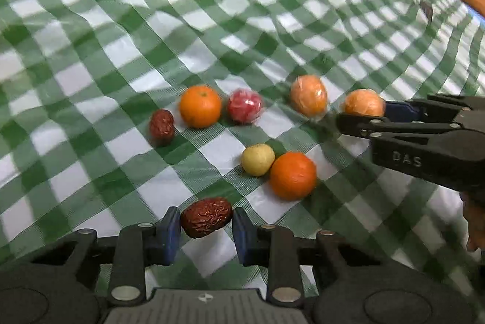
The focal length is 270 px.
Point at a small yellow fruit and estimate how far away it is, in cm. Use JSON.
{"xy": [257, 158], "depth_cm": 20.5}
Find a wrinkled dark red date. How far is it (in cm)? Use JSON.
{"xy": [206, 216], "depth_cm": 13.7}
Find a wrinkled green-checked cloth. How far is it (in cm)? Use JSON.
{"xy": [68, 20], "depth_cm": 25.0}
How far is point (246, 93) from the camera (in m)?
0.237
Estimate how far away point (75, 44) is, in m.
0.258
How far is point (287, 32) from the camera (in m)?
0.320
